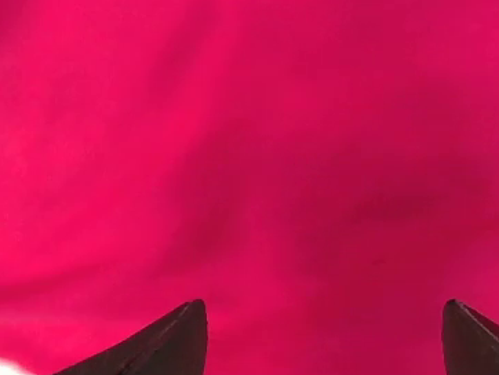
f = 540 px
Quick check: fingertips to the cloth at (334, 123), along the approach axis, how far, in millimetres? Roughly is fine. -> 59 millimetres
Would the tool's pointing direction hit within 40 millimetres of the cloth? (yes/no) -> Yes
